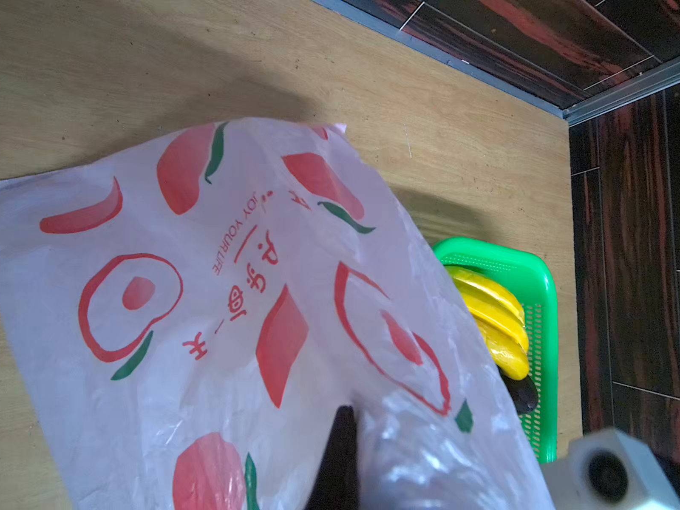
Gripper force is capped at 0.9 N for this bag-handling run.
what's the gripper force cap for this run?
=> The gripper force cap is 0.9 N.
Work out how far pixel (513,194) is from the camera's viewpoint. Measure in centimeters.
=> 53.6 centimeters.
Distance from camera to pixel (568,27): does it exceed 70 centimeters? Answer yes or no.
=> No.
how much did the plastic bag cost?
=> Can't tell the bag's price from the photo.
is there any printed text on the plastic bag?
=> Yes, there is.
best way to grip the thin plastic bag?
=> Pinch a fold gently, lift slowly, avoid snagging.
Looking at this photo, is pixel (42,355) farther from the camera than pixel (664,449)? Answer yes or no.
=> No.
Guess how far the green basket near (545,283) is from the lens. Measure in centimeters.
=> 40.6 centimeters.
